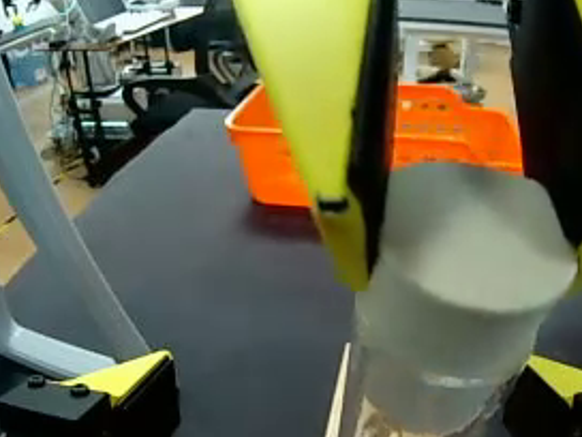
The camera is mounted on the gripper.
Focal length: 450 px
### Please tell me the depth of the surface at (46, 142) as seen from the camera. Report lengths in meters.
~2.751 meters

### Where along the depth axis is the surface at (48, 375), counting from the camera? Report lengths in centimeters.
~28.2 centimeters

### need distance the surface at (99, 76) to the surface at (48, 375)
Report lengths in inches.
~103.6 inches

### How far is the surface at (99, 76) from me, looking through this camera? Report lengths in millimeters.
~2513 millimeters

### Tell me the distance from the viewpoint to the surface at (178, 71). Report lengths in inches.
~96.8 inches

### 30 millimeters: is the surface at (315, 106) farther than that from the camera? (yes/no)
Yes

